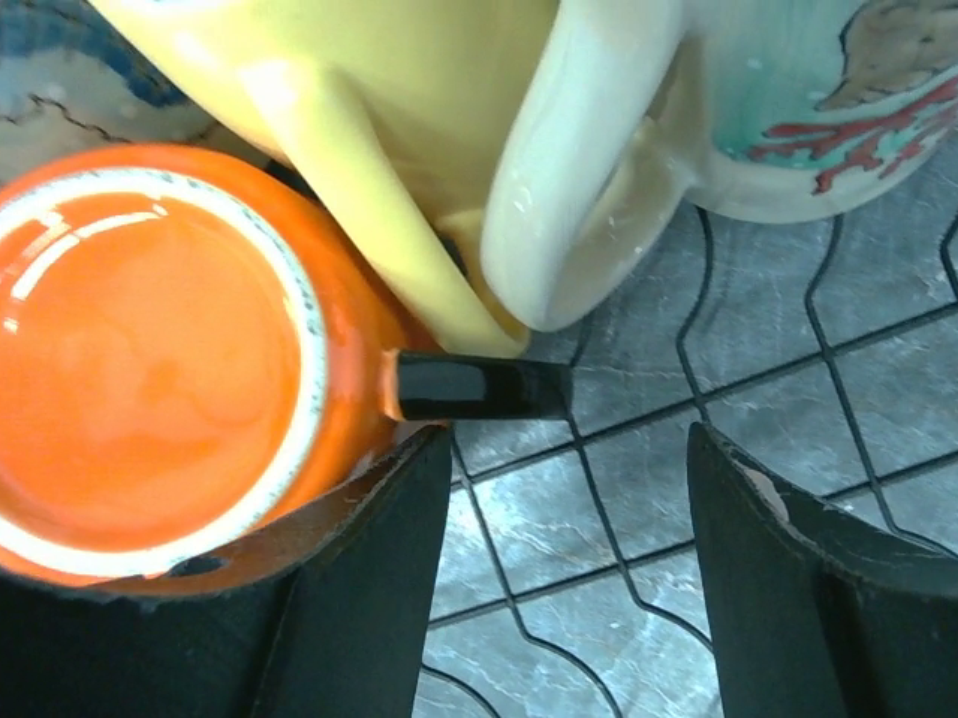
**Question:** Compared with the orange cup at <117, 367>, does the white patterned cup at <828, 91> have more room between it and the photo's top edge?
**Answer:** No.

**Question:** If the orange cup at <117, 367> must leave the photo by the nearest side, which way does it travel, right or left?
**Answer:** Left.

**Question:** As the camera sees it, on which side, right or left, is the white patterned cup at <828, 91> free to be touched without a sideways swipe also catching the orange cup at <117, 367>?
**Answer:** Right.

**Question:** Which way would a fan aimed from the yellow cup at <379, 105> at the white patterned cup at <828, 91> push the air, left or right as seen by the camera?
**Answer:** Right.

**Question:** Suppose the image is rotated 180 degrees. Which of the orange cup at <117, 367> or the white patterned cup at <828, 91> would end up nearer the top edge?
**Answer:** The orange cup.

